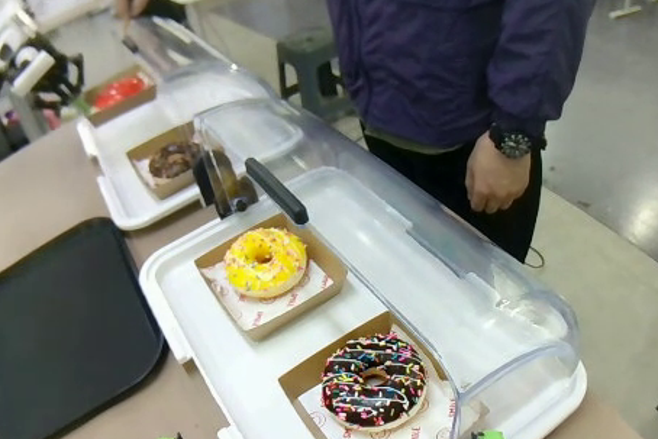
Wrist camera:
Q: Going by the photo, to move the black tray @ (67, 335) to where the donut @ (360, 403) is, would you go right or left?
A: right
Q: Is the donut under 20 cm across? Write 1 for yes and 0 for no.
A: 1
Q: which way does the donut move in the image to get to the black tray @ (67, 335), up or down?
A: up
